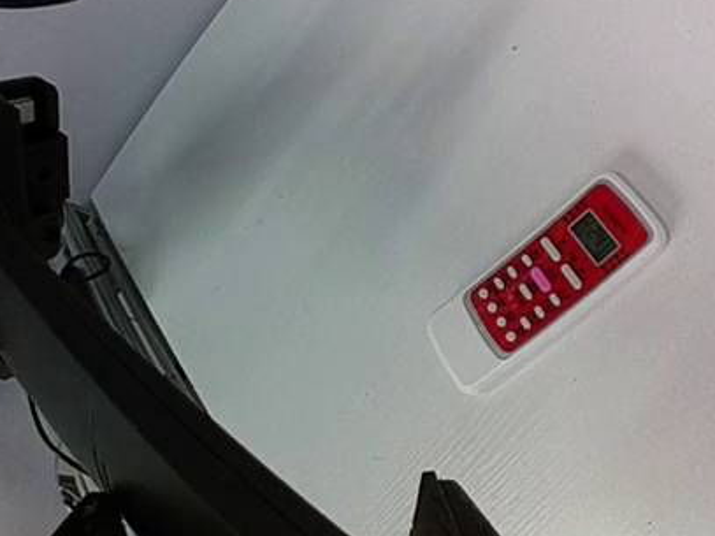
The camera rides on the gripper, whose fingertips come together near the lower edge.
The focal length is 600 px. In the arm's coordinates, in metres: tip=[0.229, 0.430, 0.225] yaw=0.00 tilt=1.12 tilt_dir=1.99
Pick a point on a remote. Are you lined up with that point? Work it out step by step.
Remote: pixel (559, 269)
Where the gripper would land if lowered vertically: (264, 521)
Gap right in the picture ≈ 0.015 m
Gap up in the picture ≈ 0.110 m
Picture right, in the arm's axes = (cos(yaw), sin(yaw)) = (cos(0.00), sin(0.00)) = (1.000, 0.000)
Picture up, in the arm's axes = (-sin(yaw), cos(yaw)) = (0.000, 1.000)
Move = gap right × picture right + gap up × picture up = 0.015 × (1.000, 0.000) + 0.110 × (0.000, 1.000) = (0.015, 0.110) m
Target = tip + move = (0.229, 0.430) + (0.015, 0.110) = (0.244, 0.540) m
Length of the move = √(0.015² + 0.110²) = 0.111 m
Lined up (within 0.02 m)? 0.111 ≥ 0.02, so no
